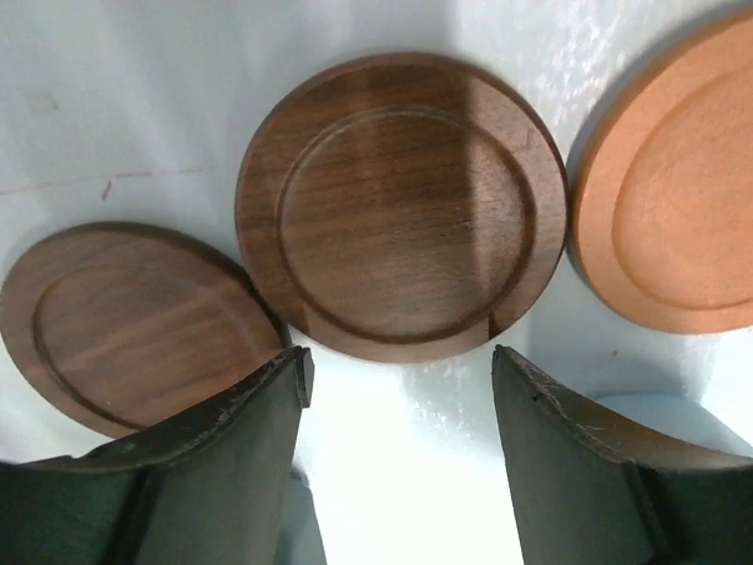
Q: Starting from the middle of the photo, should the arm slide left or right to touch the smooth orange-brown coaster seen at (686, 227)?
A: right
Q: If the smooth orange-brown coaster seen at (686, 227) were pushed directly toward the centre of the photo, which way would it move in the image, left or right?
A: left
